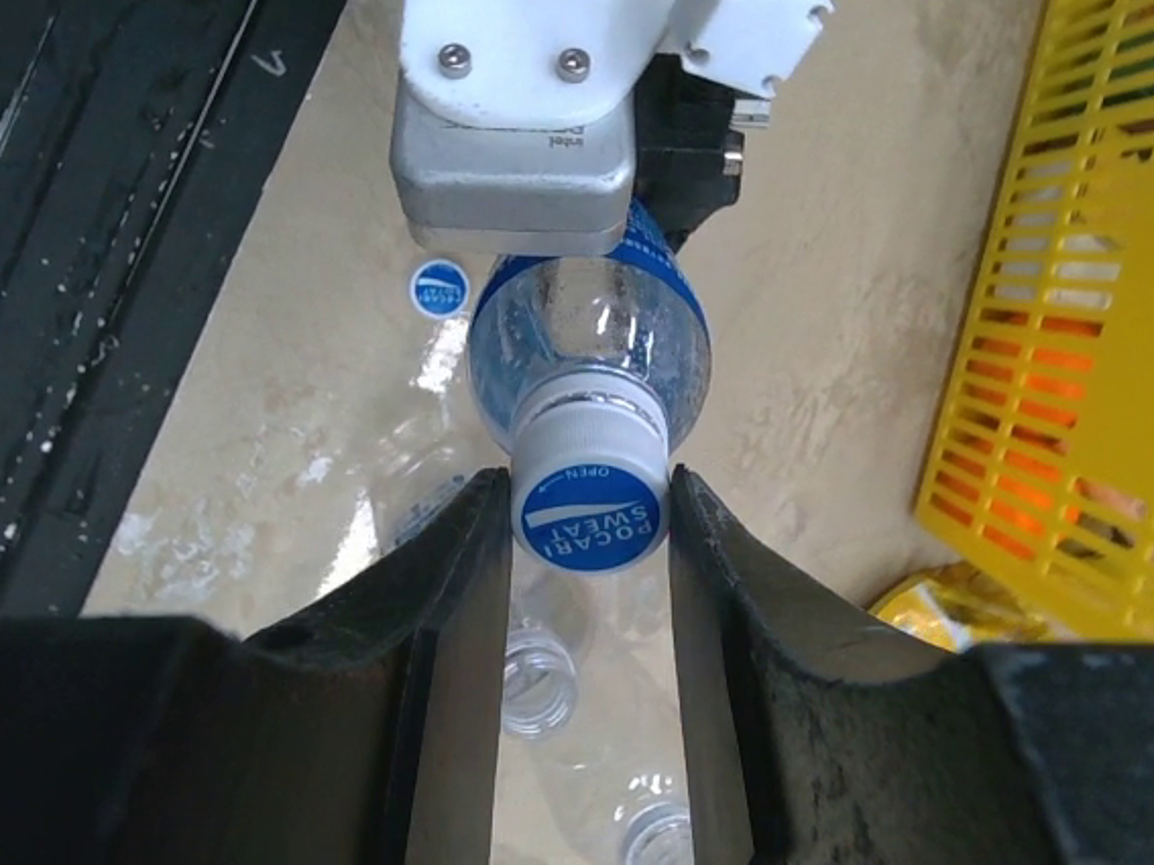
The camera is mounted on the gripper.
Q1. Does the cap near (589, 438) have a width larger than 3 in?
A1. No

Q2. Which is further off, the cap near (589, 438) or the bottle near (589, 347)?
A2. The bottle

